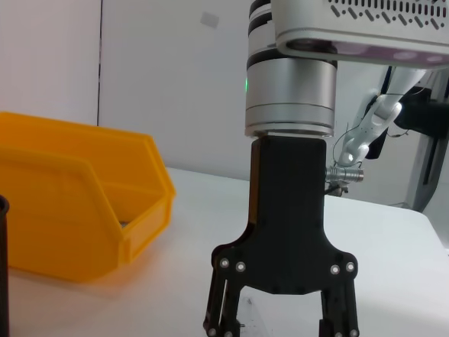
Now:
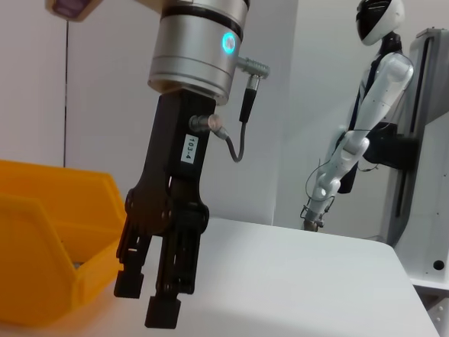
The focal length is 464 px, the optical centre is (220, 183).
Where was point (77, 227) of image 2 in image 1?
[118, 186]
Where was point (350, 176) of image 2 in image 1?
[378, 141]
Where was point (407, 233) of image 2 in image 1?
[434, 201]
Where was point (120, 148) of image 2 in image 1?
[153, 108]
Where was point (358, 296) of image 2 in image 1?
[393, 265]
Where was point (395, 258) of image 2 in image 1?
[429, 228]
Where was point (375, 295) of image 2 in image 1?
[410, 264]
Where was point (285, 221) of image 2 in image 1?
hidden
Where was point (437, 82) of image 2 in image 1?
out of view
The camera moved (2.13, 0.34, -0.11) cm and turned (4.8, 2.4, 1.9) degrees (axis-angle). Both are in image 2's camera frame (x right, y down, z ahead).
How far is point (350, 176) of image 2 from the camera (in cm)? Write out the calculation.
Match in image 1: (378, 141)
Lens distortion: small
With the camera's turn undone = (378, 141) rotated by (-4.8, -2.4, -1.9) degrees = (355, 175)
Parallax in x = 355 - 350 = 5 px, too small to triangulate
Estimated depth ≈ 202.5 cm
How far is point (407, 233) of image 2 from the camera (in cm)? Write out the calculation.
Match in image 1: (434, 201)
Lens distortion: small
With the camera's turn undone = (434, 201) rotated by (-4.8, -2.4, -1.9) degrees = (413, 233)
Parallax in x = 413 - 407 = 6 px, too small to triangulate
Estimated depth ≈ 192.8 cm
